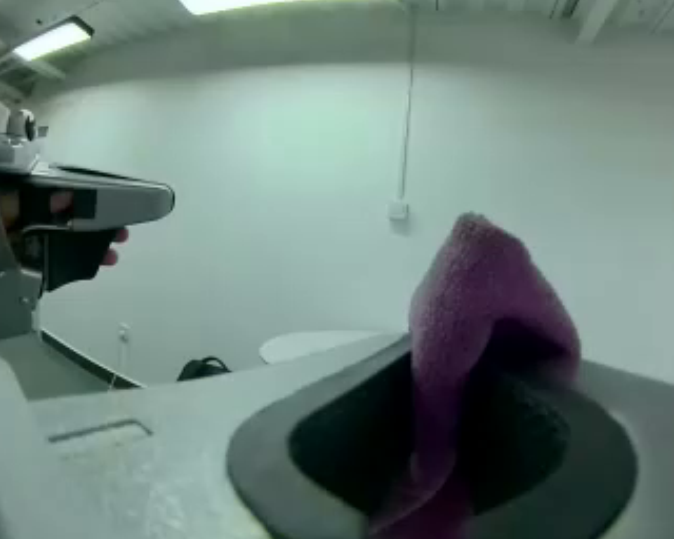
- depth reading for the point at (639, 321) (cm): 109.4
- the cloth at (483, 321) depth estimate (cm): 8.4
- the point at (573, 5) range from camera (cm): 98.1
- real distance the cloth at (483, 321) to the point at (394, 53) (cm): 178.5
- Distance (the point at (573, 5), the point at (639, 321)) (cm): 174.4
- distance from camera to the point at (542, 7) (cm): 108.1
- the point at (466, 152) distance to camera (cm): 133.1
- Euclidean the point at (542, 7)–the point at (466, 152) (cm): 101.0
